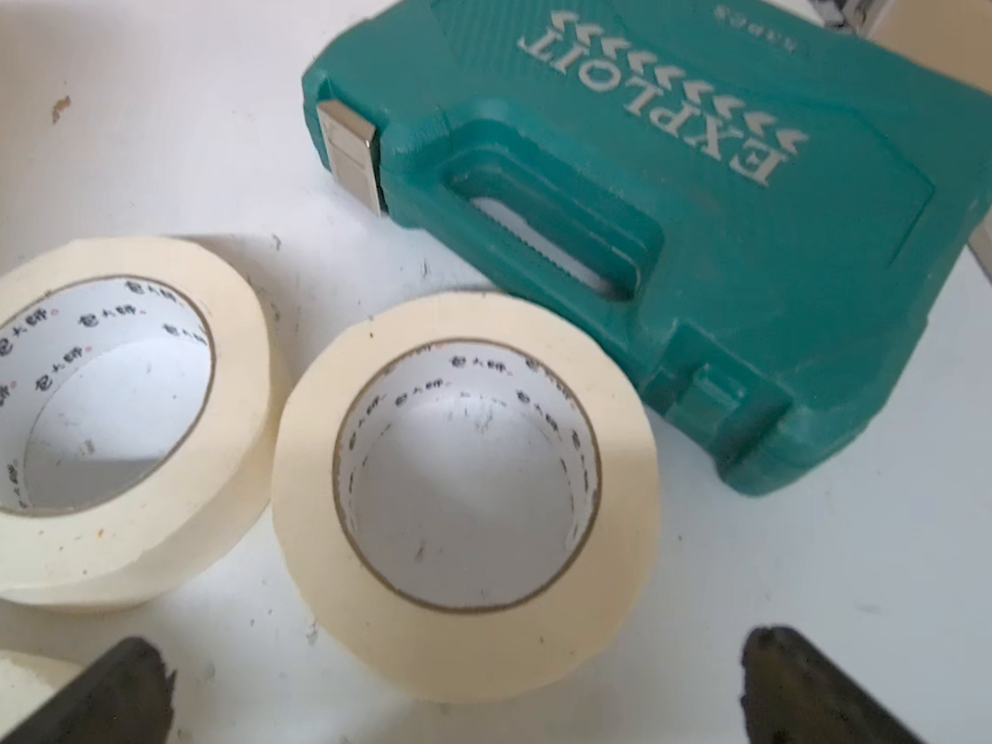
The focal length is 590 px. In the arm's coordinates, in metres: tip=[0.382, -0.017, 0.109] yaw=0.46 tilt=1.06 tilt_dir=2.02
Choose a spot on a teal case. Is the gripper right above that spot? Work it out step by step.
Teal case: at (666, 87)
Going straight down, the gripper lands at: (451, 724)
Gap right in the image ≈ 0.086 m
Gap up in the image ≈ 0.205 m
Image right, in the arm's axes = (cos(yaw), sin(yaw)) = (cos(0.46), sin(0.46)) = (0.896, 0.444)
Image up, in the arm's axes = (-sin(yaw), cos(yaw)) = (-0.444, 0.896)
Move = gap right × image right + gap up × image up = 0.086 × (0.896, 0.444) + 0.205 × (-0.444, 0.896) = (-0.014, 0.222) m
Goal = tip + move = (0.382, -0.017) + (-0.014, 0.222) = (0.368, 0.205) m
Length of the move = √((-0.014)² + 0.222²) = 0.222 m
Lined up (within 0.02 m)? 0.222 ≥ 0.02, so no
